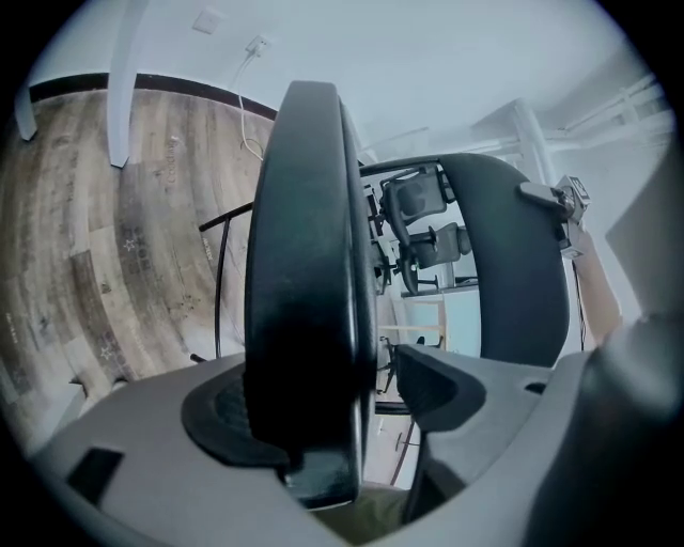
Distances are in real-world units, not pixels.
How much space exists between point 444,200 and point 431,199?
175 mm

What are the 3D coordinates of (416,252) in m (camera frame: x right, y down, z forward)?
(0.923, -0.229, 1.822)

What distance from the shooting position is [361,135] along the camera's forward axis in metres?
0.963

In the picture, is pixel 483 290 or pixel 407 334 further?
pixel 407 334

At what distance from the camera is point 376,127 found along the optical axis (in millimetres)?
1193

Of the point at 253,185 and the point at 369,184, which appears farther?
the point at 369,184

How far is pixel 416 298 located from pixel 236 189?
8.954 feet

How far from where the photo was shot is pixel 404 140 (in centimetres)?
83.2

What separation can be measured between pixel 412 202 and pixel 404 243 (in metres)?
0.599

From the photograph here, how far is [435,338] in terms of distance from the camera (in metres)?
2.243

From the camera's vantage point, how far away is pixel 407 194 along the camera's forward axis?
1507 mm

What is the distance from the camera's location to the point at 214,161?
529 millimetres

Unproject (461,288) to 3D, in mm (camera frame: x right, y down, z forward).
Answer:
(1901, 276, 2155)

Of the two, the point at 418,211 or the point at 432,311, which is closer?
the point at 418,211

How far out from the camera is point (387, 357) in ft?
6.096

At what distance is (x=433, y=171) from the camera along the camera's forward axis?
1.395 m

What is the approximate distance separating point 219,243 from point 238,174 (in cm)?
37.1

